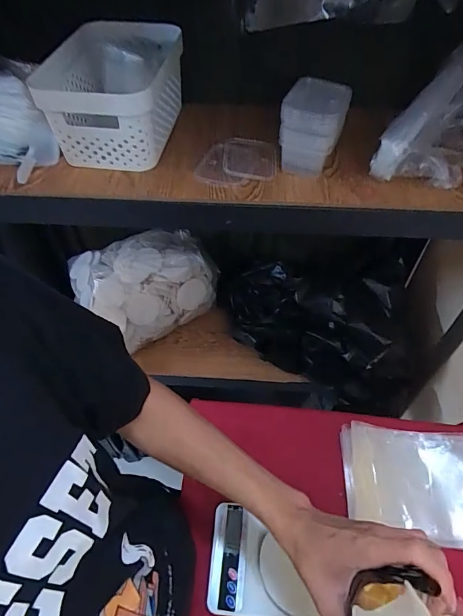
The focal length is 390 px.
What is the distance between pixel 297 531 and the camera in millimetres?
397

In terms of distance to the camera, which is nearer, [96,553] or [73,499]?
[73,499]

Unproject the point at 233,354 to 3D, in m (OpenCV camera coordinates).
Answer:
(0.006, 0.119, 0.992)

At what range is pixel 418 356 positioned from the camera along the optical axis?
84.8cm

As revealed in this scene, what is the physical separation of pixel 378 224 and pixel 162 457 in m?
0.429

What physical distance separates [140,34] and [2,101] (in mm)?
249

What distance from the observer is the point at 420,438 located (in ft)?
2.062

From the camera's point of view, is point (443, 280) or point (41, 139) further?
point (443, 280)

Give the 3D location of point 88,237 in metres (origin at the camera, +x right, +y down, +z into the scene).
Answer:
(-0.363, -0.179, 0.994)

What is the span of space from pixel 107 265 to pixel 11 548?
2.388ft

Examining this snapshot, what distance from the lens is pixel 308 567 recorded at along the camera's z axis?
0.383 m

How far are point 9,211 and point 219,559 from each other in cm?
58.7

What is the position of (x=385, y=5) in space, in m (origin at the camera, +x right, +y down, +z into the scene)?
(0.144, -0.283, 0.367)

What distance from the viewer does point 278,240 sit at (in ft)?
3.040

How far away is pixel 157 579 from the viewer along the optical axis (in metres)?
0.402

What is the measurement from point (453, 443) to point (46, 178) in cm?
75.7

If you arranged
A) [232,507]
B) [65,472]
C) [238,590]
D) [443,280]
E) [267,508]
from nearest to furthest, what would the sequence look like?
[65,472] < [267,508] < [238,590] < [232,507] < [443,280]

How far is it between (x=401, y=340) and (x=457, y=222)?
0.355 m

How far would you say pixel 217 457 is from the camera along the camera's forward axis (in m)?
0.440

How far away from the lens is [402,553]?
1.084 feet

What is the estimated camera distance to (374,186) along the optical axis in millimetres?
587

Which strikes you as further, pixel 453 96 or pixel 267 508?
pixel 453 96

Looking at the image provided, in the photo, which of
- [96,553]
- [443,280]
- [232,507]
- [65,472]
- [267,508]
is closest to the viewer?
[65,472]
